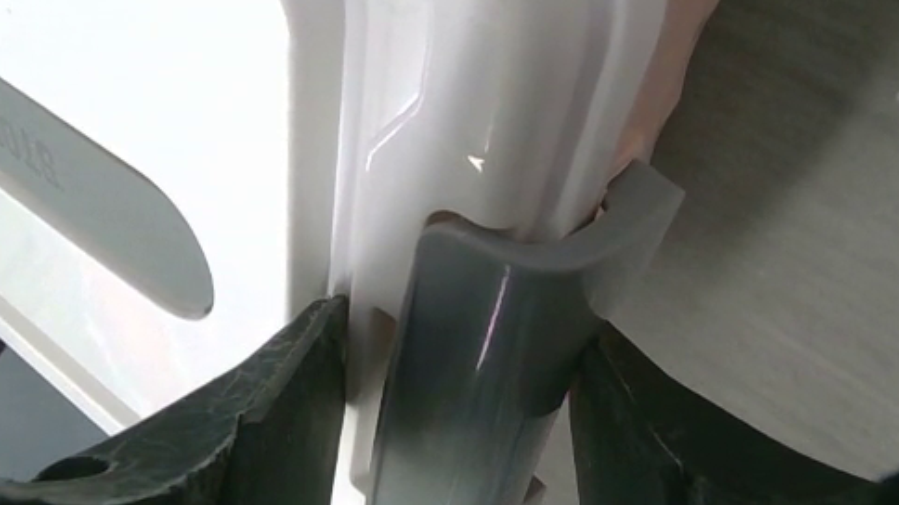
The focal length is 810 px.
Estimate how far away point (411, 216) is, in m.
0.122
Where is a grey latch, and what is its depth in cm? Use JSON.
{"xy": [511, 299], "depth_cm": 11.6}
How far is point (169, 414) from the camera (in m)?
0.092
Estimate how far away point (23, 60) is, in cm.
16.0
